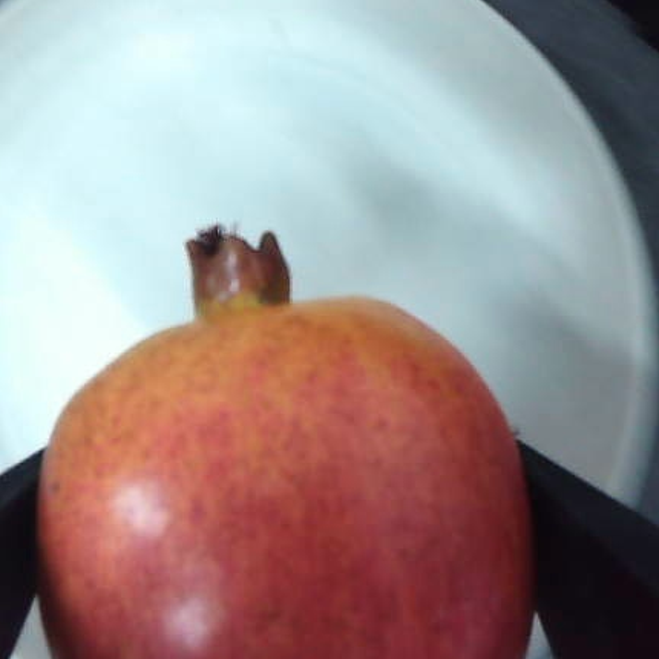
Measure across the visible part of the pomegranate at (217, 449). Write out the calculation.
Physical span ≈ 6.7 cm
Edge pixels: (48, 449), (517, 449)
Span in the image = 517 − 48 = 469 px
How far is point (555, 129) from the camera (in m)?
0.162
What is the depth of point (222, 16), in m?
0.188
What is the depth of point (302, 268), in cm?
19.3
